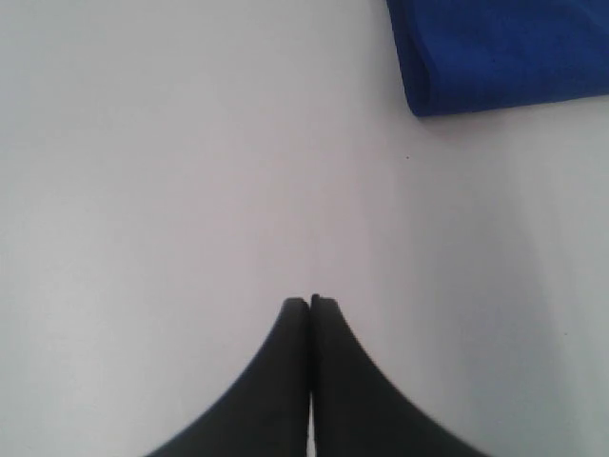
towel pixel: (x=500, y=52)
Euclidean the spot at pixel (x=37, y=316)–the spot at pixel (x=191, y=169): 11.5 cm
